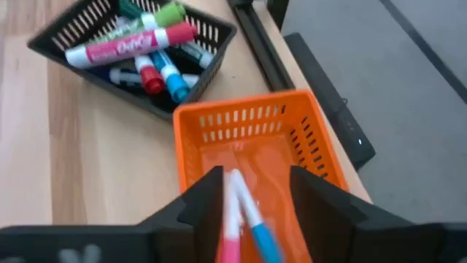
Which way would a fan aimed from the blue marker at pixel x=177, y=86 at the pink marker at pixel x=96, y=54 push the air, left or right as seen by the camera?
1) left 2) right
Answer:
1
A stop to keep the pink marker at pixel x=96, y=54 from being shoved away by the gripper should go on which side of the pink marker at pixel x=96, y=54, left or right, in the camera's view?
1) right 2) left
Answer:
2
